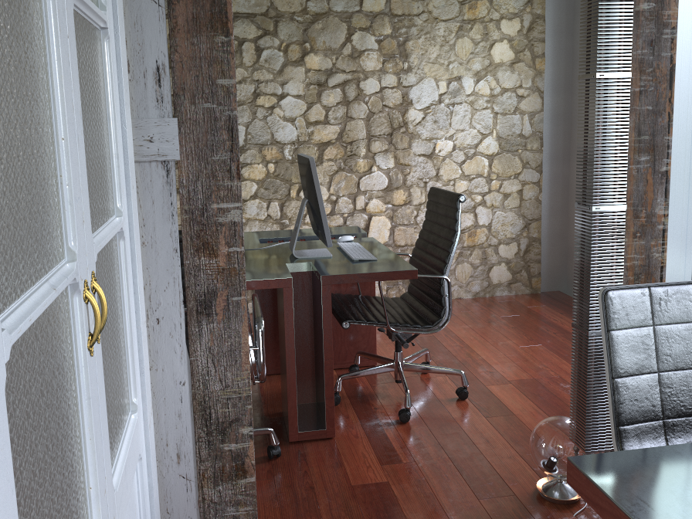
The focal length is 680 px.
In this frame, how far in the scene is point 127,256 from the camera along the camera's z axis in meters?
1.52

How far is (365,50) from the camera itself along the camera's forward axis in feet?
15.7

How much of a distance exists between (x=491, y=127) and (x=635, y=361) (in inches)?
138

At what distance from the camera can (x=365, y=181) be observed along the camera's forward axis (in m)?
4.98

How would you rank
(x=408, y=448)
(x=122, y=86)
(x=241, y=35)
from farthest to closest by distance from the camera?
(x=241, y=35) > (x=408, y=448) > (x=122, y=86)

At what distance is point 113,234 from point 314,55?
366 centimetres

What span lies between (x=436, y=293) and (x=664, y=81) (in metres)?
1.48

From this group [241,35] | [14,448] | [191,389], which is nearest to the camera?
[14,448]

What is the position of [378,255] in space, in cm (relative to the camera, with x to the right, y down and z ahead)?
(15, -2, 328)

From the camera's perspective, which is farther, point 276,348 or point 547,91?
point 547,91

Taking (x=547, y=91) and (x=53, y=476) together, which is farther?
(x=547, y=91)

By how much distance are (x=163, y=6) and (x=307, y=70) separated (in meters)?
2.98

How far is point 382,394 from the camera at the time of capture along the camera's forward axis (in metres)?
3.51

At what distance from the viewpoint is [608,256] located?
2153 mm

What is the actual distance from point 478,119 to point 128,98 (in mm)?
3819

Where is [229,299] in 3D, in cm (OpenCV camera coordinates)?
(-35, 12, 204)

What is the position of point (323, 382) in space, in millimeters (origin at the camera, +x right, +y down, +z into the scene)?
(-100, 537, 3013)

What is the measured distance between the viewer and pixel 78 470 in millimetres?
1023

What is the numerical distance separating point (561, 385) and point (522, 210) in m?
1.99

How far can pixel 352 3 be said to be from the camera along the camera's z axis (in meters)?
4.72

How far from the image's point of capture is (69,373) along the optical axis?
3.25 feet

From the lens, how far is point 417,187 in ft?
16.6

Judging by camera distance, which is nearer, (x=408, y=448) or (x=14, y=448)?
(x=14, y=448)
